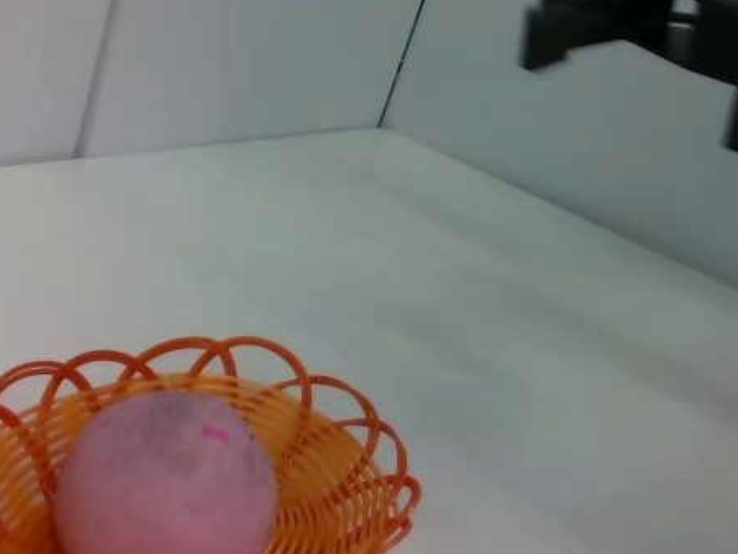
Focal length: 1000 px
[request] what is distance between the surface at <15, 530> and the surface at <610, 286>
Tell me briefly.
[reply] They're about 50.1 cm apart.
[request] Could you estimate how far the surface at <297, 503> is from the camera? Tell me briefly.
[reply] Maybe 35.5 cm.
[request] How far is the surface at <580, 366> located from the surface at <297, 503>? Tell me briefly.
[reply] Roughly 25.3 cm in a straight line.
